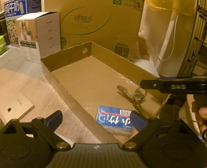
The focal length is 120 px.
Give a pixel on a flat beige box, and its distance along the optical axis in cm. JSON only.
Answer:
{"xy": [15, 107], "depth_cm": 23.4}

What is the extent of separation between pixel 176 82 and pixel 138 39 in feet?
2.110

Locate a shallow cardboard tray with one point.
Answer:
(56, 74)

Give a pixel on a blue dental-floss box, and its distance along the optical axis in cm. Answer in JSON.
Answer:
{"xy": [115, 119], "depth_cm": 23.1}

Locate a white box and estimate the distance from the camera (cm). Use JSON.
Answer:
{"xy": [43, 33], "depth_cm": 34.3}

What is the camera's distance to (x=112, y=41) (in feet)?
1.341

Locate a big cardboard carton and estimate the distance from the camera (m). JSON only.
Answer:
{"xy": [93, 20], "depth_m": 0.374}

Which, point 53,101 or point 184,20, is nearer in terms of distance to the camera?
point 53,101

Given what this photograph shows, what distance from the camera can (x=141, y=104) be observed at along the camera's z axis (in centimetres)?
30.9

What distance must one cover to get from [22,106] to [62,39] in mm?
335

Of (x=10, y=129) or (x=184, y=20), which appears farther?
(x=184, y=20)

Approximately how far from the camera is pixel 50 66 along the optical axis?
13.83 inches

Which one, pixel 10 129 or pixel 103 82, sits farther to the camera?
pixel 103 82

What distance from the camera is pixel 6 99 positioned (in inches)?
10.00

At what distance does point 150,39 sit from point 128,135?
0.948 m

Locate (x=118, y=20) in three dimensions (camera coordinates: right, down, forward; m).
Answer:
(0.053, -0.214, 0.353)

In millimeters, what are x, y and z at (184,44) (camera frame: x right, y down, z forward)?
(643, -311, 720)

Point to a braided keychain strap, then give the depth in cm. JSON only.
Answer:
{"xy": [131, 96], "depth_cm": 32.4}

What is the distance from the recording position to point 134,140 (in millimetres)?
65

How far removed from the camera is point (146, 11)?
78.7 centimetres

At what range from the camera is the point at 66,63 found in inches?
15.55

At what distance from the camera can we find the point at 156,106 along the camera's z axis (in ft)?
1.016

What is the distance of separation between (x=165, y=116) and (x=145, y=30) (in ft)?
2.488
